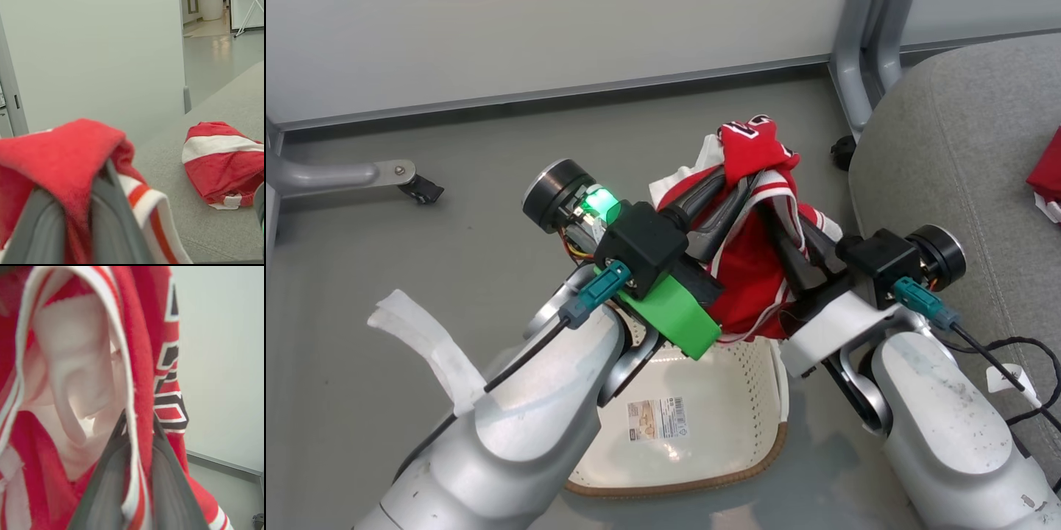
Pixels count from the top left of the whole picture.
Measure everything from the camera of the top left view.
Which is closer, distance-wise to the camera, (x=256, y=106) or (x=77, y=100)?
(x=256, y=106)

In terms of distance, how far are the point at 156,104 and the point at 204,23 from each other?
4.109m

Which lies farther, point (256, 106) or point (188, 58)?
point (188, 58)

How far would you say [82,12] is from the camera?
88.4 cm

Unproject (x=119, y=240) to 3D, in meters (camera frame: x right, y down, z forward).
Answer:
(-0.003, 0.023, 0.068)

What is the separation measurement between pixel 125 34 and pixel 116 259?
1070mm

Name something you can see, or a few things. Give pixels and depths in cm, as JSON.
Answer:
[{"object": "striped garment", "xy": [228, 162], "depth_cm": 46.9}]

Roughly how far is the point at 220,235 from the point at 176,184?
115 mm

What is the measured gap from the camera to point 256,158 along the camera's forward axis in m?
0.462

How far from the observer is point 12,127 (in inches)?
28.46

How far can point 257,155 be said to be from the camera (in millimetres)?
464

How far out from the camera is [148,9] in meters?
1.176

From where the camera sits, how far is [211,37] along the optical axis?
4006 millimetres

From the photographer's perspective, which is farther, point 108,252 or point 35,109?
point 35,109

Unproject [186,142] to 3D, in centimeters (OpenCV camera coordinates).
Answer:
(8.3, 1.7, 51.7)

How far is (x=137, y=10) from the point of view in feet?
3.666

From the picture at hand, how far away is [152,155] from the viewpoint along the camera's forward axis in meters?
0.653

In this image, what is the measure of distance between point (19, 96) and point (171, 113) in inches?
32.17
